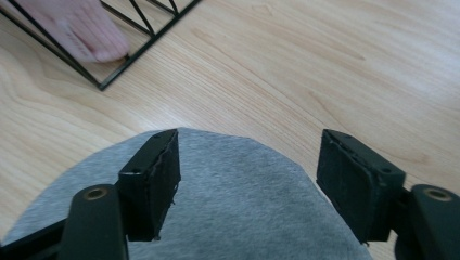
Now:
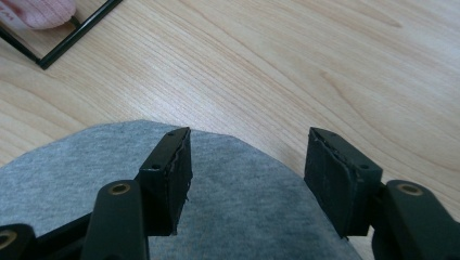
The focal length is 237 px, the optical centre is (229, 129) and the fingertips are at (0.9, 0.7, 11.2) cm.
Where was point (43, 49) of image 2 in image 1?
[100, 76]
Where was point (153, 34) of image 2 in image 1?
[184, 64]
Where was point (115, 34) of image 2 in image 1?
[155, 64]
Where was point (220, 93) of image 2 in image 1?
[237, 107]
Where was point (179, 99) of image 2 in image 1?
[207, 112]
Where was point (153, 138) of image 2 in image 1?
[191, 139]
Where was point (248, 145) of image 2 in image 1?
[261, 144]
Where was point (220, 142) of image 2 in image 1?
[241, 142]
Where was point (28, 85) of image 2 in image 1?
[90, 102]
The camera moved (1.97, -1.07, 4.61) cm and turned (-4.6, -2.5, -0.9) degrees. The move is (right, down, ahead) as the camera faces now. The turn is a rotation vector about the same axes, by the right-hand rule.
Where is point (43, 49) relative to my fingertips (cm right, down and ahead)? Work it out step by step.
Same point in image 1: (100, 76)
Lens distortion: small
With the camera's turn undone = (100, 76) rotated by (4.6, 2.5, 0.9) degrees = (111, 55)
Parallax in x = 111 - 43 = 68 px
Pixels from centre = 111 - 229 = -118 px
Depth = (focal length × move right - pixels from centre × move ahead) / parallax = (237 × 1.97 - (-118) × 4.61) / 68 = (466.89 - (-543.98)) / 68 = 1010.87 / 68 = 14.9 cm
Right of the camera = (x - centre x) × depth / focal length = (43 - 229) × 14.9 / 237 = -11.7 cm
Down from the camera = (y - centre y) × depth / focal length = (49 - 129) × 14.9 / 237 = -5.0 cm
From the fingertips = (right, down, depth) - fingertips = (-11.7, -5.0, 14.9) - (0.9, 0.7, 11.2) = (-12.6, -5.7, 3.7) cm
Between the fingers? no
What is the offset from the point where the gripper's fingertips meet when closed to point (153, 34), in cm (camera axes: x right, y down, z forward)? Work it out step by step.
Same point in image 1: (184, 64)
Lens distortion: small
With the camera's turn undone = (184, 64) rotated by (4.6, 2.5, 0.9) degrees = (195, 43)
Parallax in x = 195 - 153 = 42 px
Pixels from centre = 195 - 229 = -34 px
Depth = (focal length × move right - pixels from centre × move ahead) / parallax = (237 × 1.97 - (-34) × 4.61) / 42 = (466.89 - (-156.74)) / 42 = 623.63 / 42 = 14.8 cm
Right of the camera = (x - centre x) × depth / focal length = (153 - 229) × 14.8 / 237 = -4.7 cm
Down from the camera = (y - centre y) × depth / focal length = (34 - 129) × 14.8 / 237 = -5.9 cm
From the fingertips = (right, down, depth) - fingertips = (-4.7, -5.9, 14.8) - (0.9, 0.7, 11.2) = (-5.6, -6.6, 3.6) cm
Between the fingers? no
